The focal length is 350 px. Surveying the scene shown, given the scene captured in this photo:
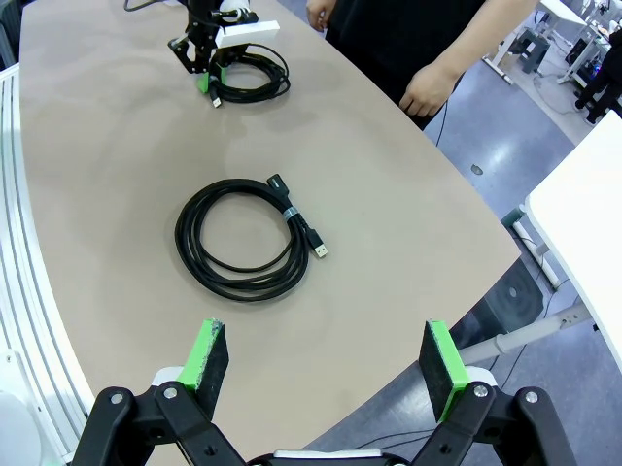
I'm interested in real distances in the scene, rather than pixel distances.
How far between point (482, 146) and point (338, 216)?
1.965 m

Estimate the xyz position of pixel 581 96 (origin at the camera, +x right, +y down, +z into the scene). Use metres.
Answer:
(2.845, -1.531, 2.698)

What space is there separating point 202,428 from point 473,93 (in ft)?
9.156

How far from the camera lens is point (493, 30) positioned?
1.728 feet

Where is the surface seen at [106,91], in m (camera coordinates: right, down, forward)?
(-0.336, -0.245, 0.469)

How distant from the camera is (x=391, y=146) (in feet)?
1.739

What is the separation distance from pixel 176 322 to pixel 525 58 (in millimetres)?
3788

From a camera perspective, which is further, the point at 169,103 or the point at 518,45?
the point at 518,45

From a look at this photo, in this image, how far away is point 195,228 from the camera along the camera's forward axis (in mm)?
392

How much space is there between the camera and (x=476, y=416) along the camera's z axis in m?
0.076

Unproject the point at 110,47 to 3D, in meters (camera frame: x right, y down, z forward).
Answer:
(-0.387, -0.373, 0.521)

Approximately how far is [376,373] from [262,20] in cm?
69.2

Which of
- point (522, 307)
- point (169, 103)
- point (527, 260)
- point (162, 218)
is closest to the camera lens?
point (162, 218)

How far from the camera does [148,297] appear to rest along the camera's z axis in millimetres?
352

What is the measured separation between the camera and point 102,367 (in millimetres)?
305

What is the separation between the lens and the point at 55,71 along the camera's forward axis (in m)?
0.472

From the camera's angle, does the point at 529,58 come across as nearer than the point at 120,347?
No

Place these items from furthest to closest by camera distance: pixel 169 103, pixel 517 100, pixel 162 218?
pixel 517 100, pixel 169 103, pixel 162 218

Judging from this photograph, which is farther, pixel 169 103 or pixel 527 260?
pixel 527 260

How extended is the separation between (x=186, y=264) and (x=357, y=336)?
8.09 inches

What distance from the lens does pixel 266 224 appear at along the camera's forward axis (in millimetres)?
423

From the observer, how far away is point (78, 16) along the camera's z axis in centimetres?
56.1

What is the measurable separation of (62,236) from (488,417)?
1.483 feet
